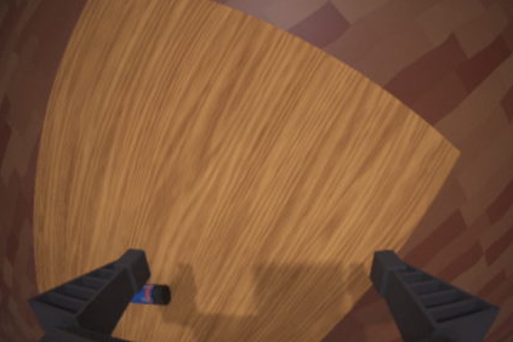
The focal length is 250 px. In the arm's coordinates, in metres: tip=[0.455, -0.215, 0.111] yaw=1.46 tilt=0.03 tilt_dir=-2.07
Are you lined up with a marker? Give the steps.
Marker: pixel (153, 295)
Going straight down, the gripper lands at: (265, 217)
Error right in the picture ≈ -0.092 m
Error up in the picture ≈ -0.063 m
Picture right, in the arm's axes = (cos(yaw), sin(yaw)) = (cos(1.46), sin(1.46)) = (0.111, 0.994)
Picture up, in the arm's axes = (-sin(yaw), cos(yaw)) = (-0.994, 0.111)
Move = error right × picture right + error up × picture up = -0.092 × (0.111, 0.994) + (-0.063) × (-0.994, 0.111) = (0.052, -0.098) m
Goal = tip + move = (0.455, -0.215) + (0.052, -0.098) = (0.507, -0.313) m
Distance to move = √(0.052² + (-0.098)²) = 0.111 m
Lined up (within 0.02 m)? 0.111 ≥ 0.02, so no
